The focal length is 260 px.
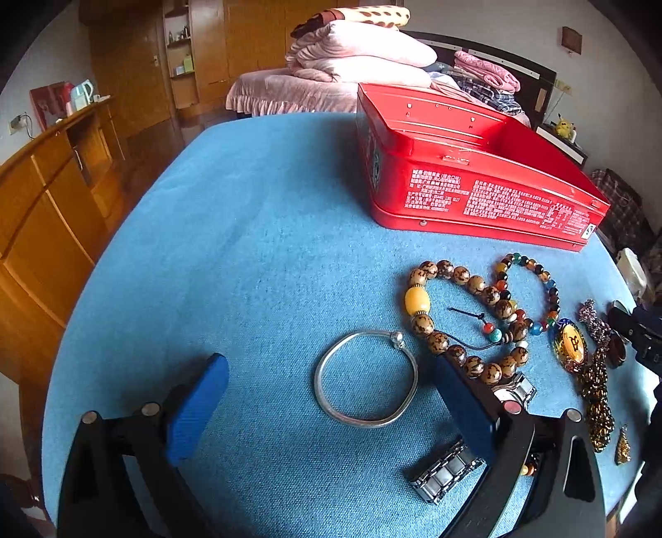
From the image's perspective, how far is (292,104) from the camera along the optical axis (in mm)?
1000

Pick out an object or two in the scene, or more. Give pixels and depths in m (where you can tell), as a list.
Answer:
- wooden bead bracelet [455, 273]
- watch [513, 389]: 0.094 m
- open red tin [476, 198]: 0.145 m
- thin silver bangle [317, 383]
- wooden cabinet [41, 215]

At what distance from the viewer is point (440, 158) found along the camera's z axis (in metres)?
0.13

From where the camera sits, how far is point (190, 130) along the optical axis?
6.613 feet

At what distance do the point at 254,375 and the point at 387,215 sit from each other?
12.7 cm

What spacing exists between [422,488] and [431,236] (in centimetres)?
15.5

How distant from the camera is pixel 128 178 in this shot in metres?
1.37

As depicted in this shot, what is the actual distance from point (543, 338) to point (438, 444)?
0.329 ft

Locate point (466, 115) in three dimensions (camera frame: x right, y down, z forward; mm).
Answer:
(199, -244, 274)

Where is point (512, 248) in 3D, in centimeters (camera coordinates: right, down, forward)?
(14.6, -2.7, 16.6)

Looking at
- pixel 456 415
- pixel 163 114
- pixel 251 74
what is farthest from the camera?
pixel 163 114

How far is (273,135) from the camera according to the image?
0.28 metres

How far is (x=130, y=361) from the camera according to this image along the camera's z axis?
106 millimetres

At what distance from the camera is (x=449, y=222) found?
163 millimetres

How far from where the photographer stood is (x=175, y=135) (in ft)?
6.46

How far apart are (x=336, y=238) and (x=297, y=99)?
115.7 centimetres

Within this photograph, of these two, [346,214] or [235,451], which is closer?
[235,451]

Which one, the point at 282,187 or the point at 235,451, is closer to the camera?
the point at 235,451
